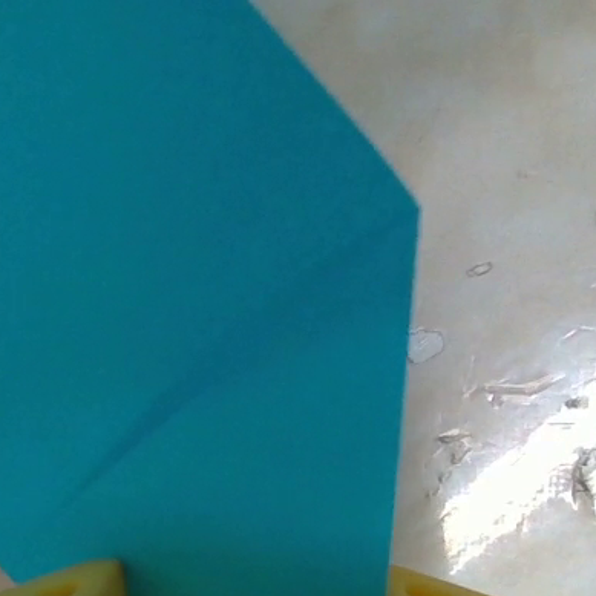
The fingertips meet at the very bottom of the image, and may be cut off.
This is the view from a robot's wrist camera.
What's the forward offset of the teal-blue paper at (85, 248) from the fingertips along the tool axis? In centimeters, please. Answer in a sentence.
The teal-blue paper at (85, 248) lies ahead of the gripper tips, along the gripper axis, by 3.1 cm.
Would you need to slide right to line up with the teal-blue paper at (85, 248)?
No.
